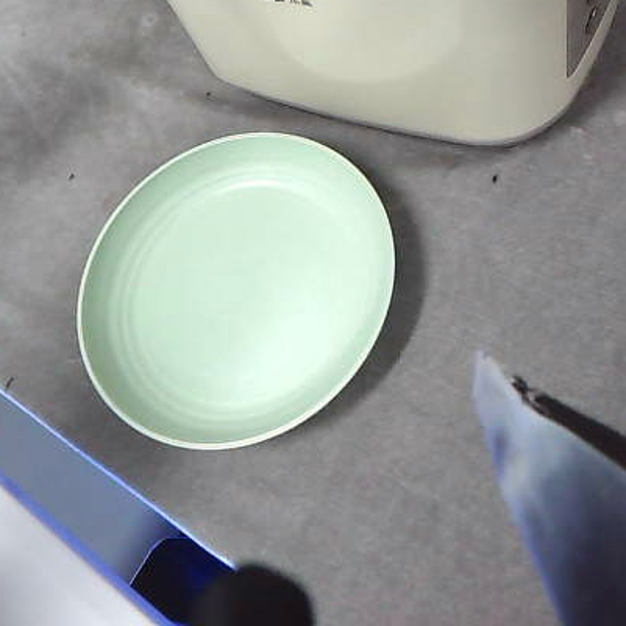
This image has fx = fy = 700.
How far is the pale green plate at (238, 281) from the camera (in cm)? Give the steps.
Physical span ≈ 19.7 cm
Edges: (115, 412), (357, 170)
Span in pixels = √((357 − 115)² + (412 − 170)²) = 342 px
Depth = focal length × physical span / span in pixels = 700 × 19.7 / 342 = 40.3 cm
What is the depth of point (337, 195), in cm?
42.1
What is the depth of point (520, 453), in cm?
11.7
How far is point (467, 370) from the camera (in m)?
0.361
